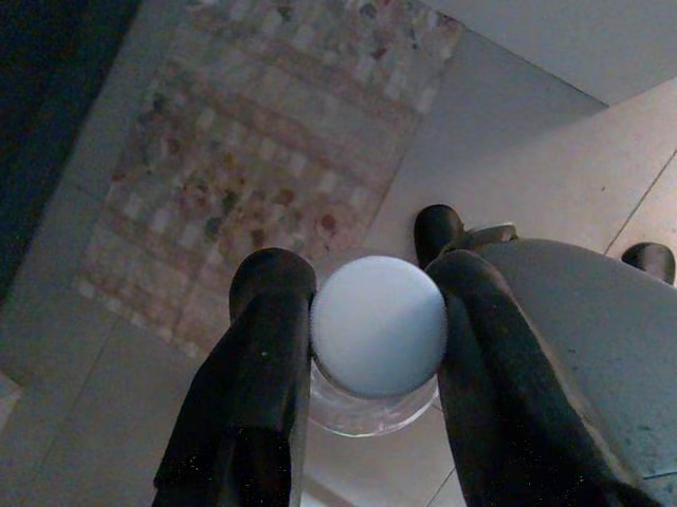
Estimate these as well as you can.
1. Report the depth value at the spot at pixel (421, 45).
Approx. 0.598m.
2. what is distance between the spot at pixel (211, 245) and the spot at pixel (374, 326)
Approx. 0.623m.
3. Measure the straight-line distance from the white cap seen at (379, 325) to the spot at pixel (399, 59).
Approx. 0.600m.
